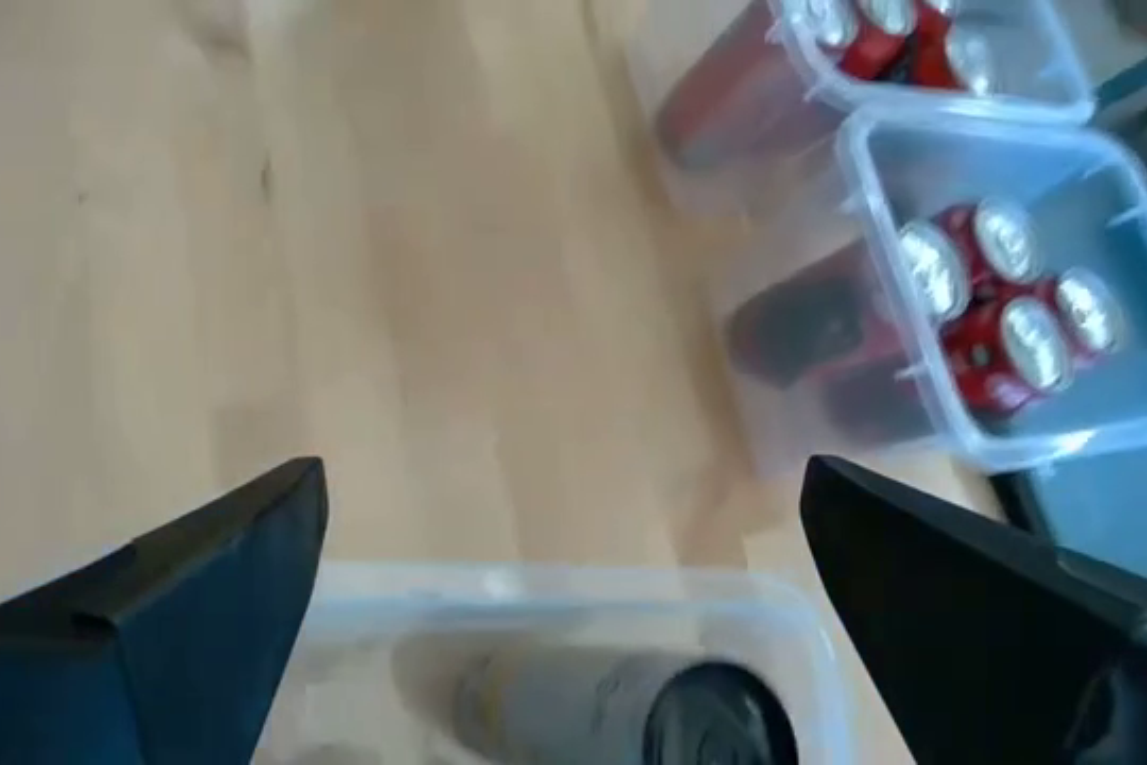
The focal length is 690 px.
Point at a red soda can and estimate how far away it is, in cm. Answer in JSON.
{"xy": [1007, 351], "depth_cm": 37.1}
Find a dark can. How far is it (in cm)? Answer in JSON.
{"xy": [559, 704], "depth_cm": 24.9}
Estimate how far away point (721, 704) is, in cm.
20.9
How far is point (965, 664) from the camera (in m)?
0.076
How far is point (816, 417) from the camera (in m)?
0.395
